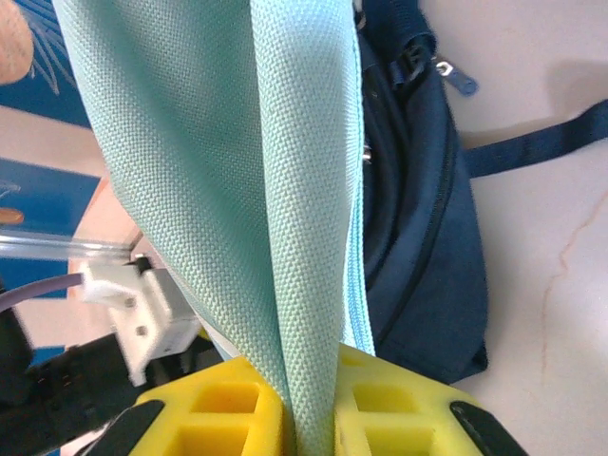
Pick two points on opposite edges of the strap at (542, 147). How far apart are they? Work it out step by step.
Actual span ≈ 2.3 cm
Edges: (536, 131), (547, 160)
Apparent span = sqrt((547 - 536)^2 + (160 - 131)^2) = 31 px
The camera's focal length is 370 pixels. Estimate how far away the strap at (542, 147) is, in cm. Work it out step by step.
Distance = focal length * actual span / apparent span = 370 * 2.3 / 31 = 27.5 cm
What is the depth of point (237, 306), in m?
0.068
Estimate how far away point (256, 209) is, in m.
0.079
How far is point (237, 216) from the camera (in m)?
0.076
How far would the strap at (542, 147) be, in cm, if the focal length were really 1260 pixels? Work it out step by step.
Distance = focal length * actual span / apparent span = 1260 * 2.3 / 31 = 93.5 cm
